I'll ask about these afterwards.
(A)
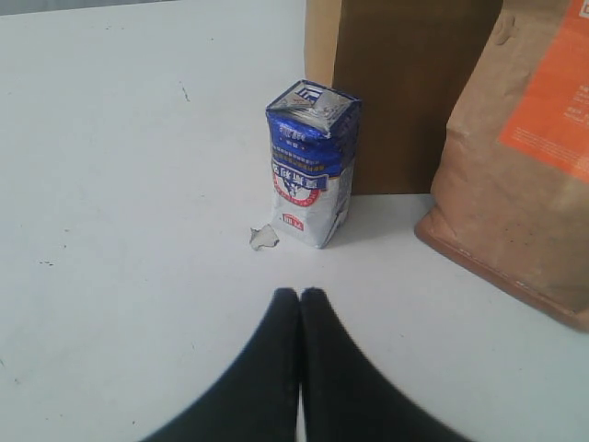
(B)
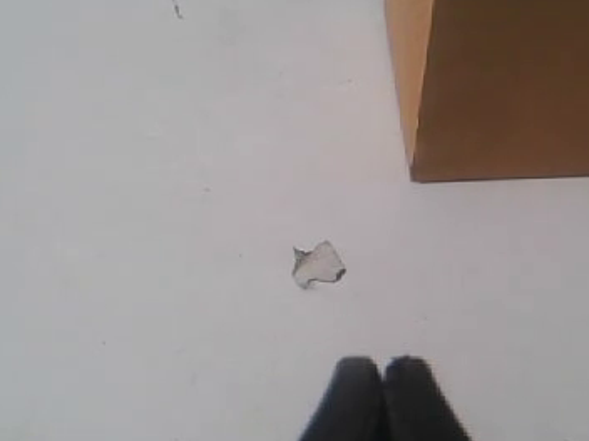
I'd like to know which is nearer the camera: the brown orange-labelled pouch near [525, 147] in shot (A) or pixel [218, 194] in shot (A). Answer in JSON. {"answer": "brown orange-labelled pouch near [525, 147] in shot (A)"}
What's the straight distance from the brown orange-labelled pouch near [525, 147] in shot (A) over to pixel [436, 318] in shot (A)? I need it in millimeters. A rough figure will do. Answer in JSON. {"answer_mm": 112}
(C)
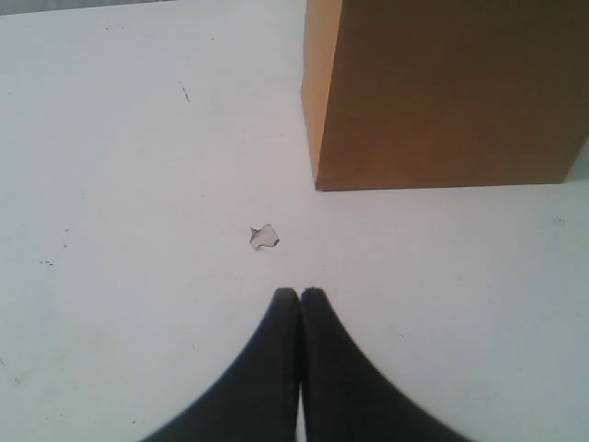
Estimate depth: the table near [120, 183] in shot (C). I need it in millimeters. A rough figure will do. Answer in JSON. {"answer_mm": 385}
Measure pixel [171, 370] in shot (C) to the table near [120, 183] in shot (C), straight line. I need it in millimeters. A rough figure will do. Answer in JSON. {"answer_mm": 185}
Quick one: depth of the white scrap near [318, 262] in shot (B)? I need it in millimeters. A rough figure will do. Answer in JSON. {"answer_mm": 341}
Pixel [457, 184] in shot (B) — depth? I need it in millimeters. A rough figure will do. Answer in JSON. {"answer_mm": 372}
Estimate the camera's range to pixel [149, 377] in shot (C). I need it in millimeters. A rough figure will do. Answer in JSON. {"answer_mm": 256}
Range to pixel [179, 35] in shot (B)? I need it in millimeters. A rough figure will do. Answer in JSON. {"answer_mm": 483}
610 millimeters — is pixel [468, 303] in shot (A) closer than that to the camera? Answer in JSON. {"answer": true}
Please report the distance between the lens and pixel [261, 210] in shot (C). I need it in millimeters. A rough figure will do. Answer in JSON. {"answer_mm": 361}
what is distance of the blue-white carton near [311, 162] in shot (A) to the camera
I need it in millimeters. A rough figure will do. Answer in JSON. {"answer_mm": 262}
